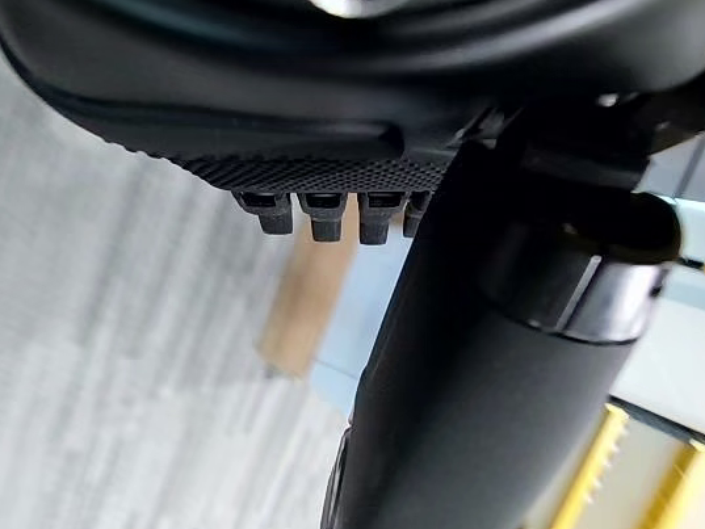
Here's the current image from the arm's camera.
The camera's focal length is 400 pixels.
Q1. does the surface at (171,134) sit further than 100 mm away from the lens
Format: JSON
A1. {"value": false}

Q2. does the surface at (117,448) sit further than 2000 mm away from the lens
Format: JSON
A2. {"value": false}

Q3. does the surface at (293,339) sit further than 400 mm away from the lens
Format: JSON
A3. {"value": true}

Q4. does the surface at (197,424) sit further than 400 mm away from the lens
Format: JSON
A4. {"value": true}

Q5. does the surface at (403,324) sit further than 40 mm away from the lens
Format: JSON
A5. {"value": true}

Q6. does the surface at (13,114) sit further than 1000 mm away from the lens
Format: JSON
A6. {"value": false}

